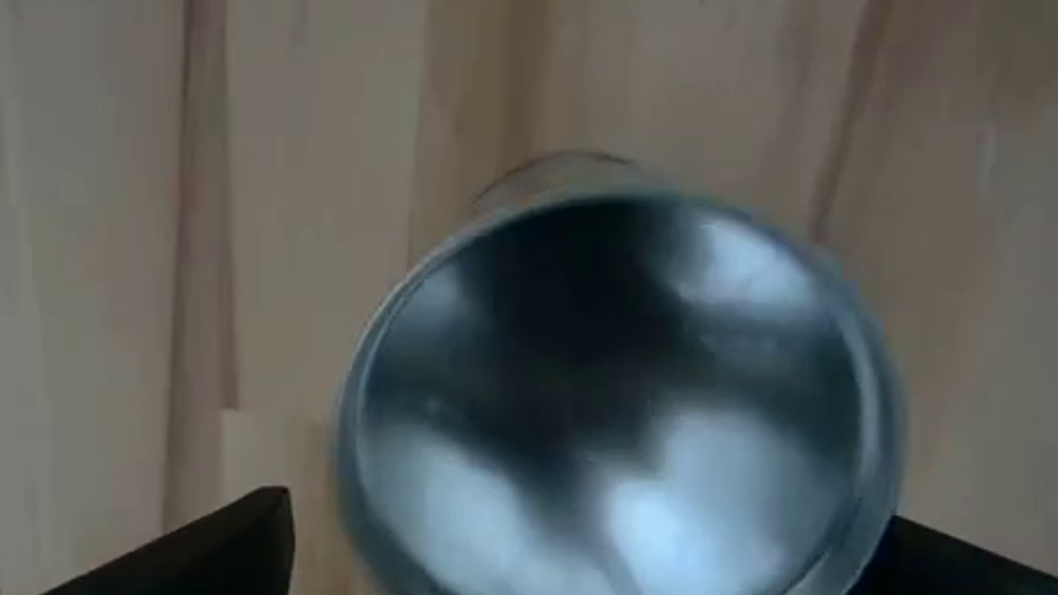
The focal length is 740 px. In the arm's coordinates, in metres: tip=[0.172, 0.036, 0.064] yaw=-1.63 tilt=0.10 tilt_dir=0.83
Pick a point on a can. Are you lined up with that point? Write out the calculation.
Can: at (616, 432)
Spot straight below the gripper: (570, 532)
Gap right in the image ≈ 0.005 m
Gap up in the image ≈ 0.021 m
Image right, in the arm's axes = (cos(yaw), sin(yaw)) = (cos(-1.63), sin(-1.63)) = (-0.059, -0.998)
Image up, in the arm's axes = (-sin(yaw), cos(yaw)) = (0.998, -0.059)
Move = gap right × image right + gap up × image up = 0.005 × (-0.059, -0.998) + 0.021 × (0.998, -0.059) = (0.021, -0.006) m
Target = tip + move = (0.172, 0.036) + (0.021, -0.006) = (0.193, 0.030) m
Distance to move = √(0.021² + (-0.006)²) = 0.022 m
Lined up (within 0.02 m)? 0.022 ≥ 0.02, so no
